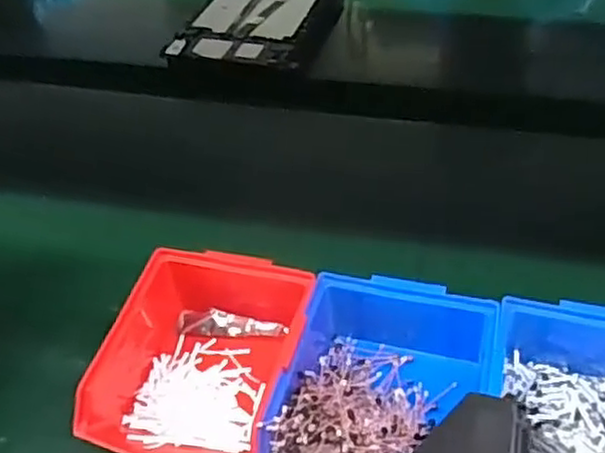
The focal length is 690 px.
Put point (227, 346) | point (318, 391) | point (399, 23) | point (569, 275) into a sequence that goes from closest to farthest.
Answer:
point (318, 391) → point (227, 346) → point (569, 275) → point (399, 23)

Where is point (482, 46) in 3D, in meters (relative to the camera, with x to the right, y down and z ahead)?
(0.350, -0.350, 1.315)

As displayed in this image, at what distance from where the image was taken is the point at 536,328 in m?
0.473

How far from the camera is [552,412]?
0.425 meters

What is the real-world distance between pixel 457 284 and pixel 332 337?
1.234 ft

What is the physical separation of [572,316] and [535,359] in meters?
0.053

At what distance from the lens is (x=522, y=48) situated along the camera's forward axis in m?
1.308

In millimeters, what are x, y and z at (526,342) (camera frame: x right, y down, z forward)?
(154, 80, 471)

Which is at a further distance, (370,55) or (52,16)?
(52,16)

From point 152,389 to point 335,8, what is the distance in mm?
592

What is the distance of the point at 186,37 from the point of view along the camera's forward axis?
0.799m

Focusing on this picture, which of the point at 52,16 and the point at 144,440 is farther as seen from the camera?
the point at 52,16

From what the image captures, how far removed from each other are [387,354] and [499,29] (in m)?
0.986

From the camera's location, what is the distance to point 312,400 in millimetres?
416

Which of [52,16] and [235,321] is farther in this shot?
[52,16]

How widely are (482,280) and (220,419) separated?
1.546 ft

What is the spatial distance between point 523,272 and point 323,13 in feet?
1.352

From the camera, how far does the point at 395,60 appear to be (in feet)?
4.338

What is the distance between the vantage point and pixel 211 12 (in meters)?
0.863

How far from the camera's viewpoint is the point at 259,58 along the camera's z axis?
762 millimetres

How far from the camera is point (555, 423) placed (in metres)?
0.420

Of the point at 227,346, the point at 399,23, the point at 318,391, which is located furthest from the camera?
the point at 399,23

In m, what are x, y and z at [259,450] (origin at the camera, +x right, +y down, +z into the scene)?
(-0.024, 0.127, 0.398)
